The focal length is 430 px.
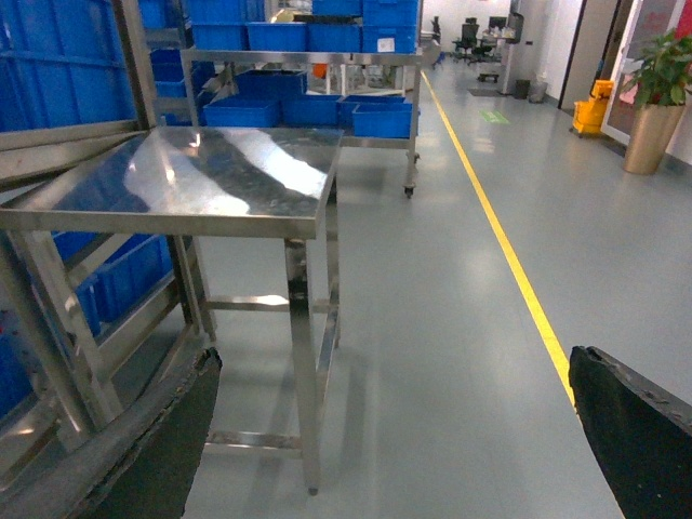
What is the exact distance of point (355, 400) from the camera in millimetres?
1393

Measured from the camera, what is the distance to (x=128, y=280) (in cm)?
134.6

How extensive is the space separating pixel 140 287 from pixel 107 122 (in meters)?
0.535

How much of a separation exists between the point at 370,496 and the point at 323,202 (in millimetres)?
780

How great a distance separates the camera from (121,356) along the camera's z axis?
4.048 feet

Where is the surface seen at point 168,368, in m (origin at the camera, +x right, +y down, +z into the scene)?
(-0.606, 0.324, 1.418)

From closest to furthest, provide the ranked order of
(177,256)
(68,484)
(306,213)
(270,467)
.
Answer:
1. (68,484)
2. (306,213)
3. (270,467)
4. (177,256)

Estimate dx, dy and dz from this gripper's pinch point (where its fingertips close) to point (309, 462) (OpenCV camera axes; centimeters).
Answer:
(-11.3, 43.9, 93.6)

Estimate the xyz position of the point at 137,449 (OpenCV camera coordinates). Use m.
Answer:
(-0.034, 0.028, 0.068)

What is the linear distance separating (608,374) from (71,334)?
1.009 meters

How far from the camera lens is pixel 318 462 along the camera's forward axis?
1.049m

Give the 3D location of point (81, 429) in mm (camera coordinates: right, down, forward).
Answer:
(-612, 362, 974)

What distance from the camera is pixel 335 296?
4.890 feet

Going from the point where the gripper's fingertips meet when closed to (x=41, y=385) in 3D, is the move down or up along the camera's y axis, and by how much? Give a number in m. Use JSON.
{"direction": "down", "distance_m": 0.218}

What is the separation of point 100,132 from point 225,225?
0.627 metres

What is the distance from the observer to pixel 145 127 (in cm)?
122.9

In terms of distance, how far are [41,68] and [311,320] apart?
0.813m

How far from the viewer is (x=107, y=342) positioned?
1.175 meters

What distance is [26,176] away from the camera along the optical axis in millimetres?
812

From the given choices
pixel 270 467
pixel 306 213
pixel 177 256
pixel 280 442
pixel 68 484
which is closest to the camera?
pixel 68 484

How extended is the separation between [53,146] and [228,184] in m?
0.378

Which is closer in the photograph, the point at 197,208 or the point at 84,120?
the point at 197,208

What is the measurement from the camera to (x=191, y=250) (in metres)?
1.418

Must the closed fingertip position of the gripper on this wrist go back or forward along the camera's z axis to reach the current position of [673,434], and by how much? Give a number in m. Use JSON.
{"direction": "back", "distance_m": 0.028}

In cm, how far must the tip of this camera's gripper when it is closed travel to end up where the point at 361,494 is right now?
116.1

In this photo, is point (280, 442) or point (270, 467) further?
point (270, 467)

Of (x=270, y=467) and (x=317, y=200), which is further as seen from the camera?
(x=270, y=467)
